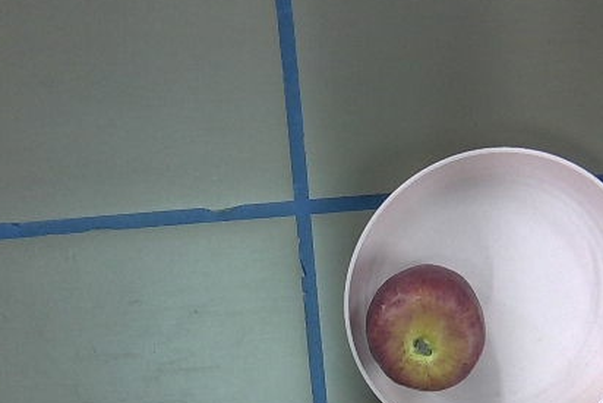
1. How wide should I open the fingers to get around the apple? Roughly is fine. Spell it out.
Three inches
